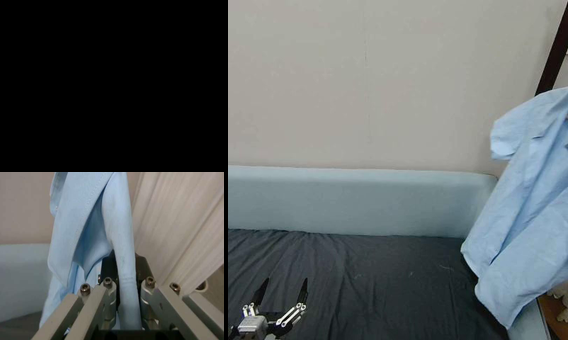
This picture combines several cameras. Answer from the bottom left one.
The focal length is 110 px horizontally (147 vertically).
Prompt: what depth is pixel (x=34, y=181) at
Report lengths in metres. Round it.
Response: 0.51 m

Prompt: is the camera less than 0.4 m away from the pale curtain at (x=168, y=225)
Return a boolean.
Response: false

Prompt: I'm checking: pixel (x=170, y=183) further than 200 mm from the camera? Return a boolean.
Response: true

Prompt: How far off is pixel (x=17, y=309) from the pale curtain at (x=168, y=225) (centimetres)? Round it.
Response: 96 cm

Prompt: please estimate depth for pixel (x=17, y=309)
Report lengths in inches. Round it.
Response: 28 in

